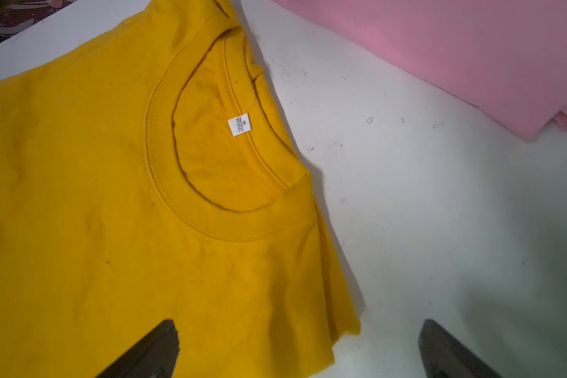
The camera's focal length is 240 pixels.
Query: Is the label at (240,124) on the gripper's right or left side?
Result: left
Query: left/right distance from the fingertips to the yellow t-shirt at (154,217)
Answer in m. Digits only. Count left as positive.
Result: +0.10
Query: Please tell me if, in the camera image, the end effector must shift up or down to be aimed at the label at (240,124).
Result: up
